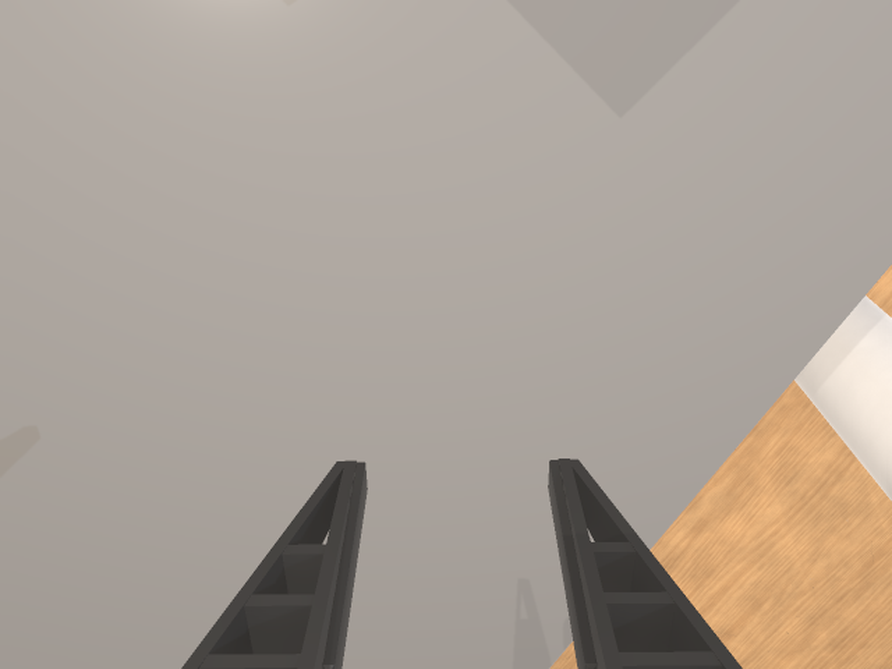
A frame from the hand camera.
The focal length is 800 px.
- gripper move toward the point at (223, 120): Left: 75 mm, up: 13 mm and forward: 165 mm
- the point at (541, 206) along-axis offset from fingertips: 169 mm
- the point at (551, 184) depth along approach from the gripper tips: 169 mm
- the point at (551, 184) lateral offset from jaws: Right: 33 mm
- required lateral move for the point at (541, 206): Right
